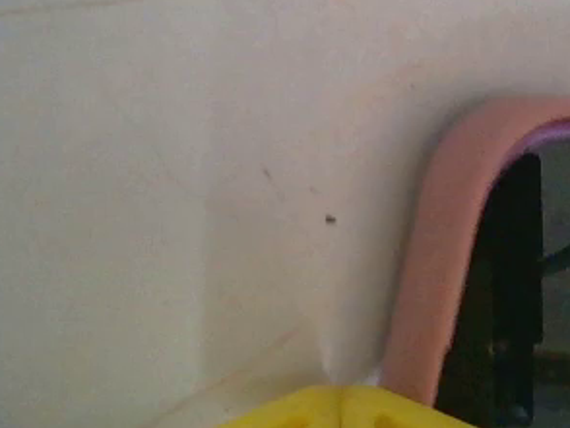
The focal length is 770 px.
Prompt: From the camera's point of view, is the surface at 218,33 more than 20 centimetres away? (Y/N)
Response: N

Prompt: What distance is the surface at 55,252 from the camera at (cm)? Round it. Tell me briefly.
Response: The z-distance from the camera to the surface at 55,252 is 8 centimetres.

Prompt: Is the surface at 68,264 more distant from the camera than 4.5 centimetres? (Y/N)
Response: Y

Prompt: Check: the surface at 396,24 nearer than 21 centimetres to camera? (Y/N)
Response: Y

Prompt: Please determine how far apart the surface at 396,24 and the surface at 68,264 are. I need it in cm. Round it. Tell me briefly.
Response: The real-world distance between the surface at 396,24 and the surface at 68,264 is approximately 4 centimetres.

